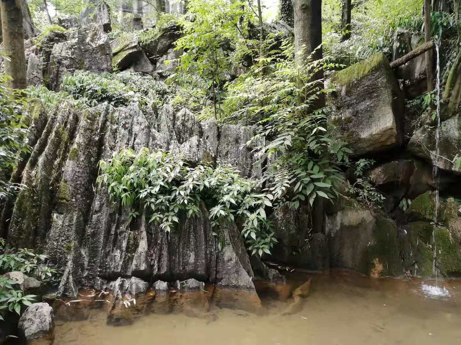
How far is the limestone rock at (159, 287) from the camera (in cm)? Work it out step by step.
Opposite edges: (152, 286), (168, 286)
True size ~ 25.8 cm
Size in pixels = 168 - 152 = 16 px
Focal length ~ 260 px
Distance from the camera = focal length * true size / size in pixels = 260 * 25.8 / 16 = 419.2 cm
